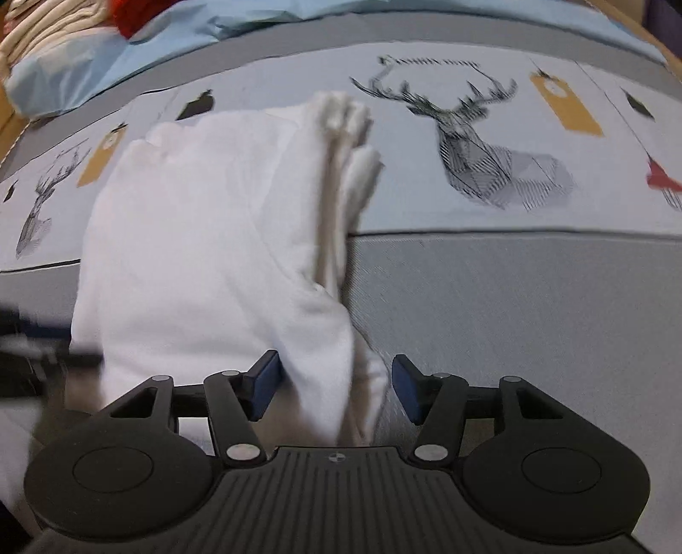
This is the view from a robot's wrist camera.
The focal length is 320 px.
please estimate depth for the spot at (491, 91)
In cm, please. Round it.
26 cm
please estimate depth for the spot at (325, 17)
In cm, please. Round it.
41 cm
please estimate depth for the spot at (204, 460)
In cm, please. Round it.
5 cm
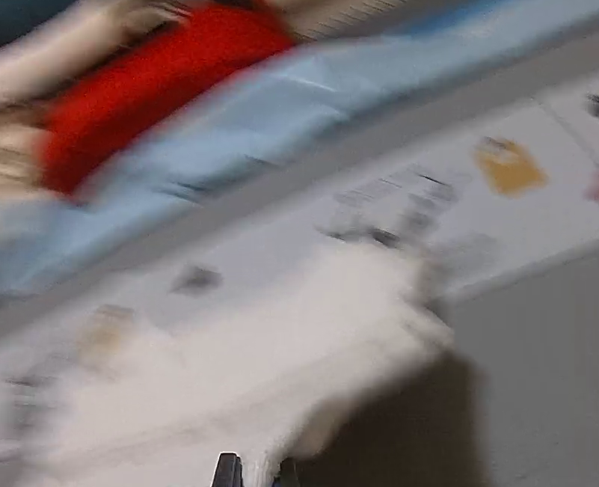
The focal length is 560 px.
please estimate depth for the spot at (471, 284)
In cm, please. Round it.
53 cm
please estimate depth for the spot at (537, 392)
In cm, please. Round it.
40 cm
please estimate depth for the spot at (124, 291)
In cm, please. Round it.
88 cm
